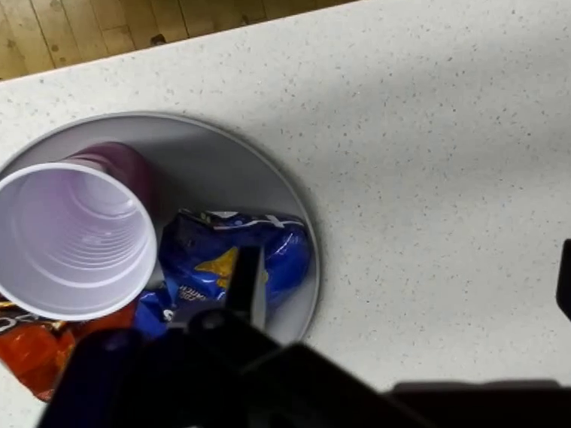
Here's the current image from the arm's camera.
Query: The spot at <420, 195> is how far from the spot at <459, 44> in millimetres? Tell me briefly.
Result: Close to 121 mm.
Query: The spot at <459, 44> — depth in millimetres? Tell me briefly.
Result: I'd estimate 407 mm.
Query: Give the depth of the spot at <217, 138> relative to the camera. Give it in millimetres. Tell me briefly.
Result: That's 406 mm.
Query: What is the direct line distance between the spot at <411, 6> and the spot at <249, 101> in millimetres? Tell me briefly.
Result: I'd say 137 mm.
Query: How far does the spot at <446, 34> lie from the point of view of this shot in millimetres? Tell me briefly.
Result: Estimated at 403 mm.
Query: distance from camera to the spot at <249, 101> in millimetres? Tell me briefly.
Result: Roughly 405 mm from the viewpoint.
